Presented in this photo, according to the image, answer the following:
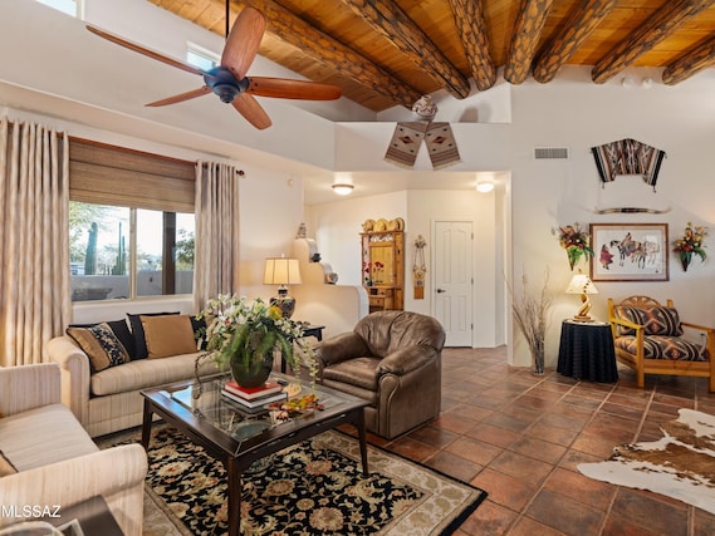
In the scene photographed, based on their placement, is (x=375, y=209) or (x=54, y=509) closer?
(x=54, y=509)

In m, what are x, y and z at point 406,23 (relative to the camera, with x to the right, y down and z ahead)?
(0.49, -2.47, 3.75)

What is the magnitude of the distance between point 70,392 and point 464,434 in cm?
299

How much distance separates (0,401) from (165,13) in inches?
155

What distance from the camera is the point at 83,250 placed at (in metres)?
3.58

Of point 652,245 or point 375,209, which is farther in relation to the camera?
point 375,209

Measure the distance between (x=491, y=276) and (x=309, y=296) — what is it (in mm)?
3095

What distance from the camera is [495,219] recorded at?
628cm

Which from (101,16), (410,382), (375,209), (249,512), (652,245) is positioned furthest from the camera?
(375,209)

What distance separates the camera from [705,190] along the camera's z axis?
496 centimetres

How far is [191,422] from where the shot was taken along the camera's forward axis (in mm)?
2034

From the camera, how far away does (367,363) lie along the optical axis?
3.31 meters

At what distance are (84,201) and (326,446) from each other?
10.4 feet

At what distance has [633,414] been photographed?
3385mm

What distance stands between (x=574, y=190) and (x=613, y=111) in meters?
1.18

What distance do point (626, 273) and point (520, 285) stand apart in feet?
4.40

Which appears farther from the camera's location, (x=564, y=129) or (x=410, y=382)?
(x=564, y=129)

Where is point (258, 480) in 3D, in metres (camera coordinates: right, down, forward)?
(-0.62, 1.33, 2.31)

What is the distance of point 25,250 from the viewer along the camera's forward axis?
10.0 feet

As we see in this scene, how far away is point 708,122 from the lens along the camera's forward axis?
4.98 m

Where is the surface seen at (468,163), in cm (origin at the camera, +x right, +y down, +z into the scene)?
(151, -143, 510)

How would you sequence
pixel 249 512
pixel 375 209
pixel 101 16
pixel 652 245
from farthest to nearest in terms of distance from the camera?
1. pixel 375 209
2. pixel 652 245
3. pixel 101 16
4. pixel 249 512

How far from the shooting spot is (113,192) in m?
3.69
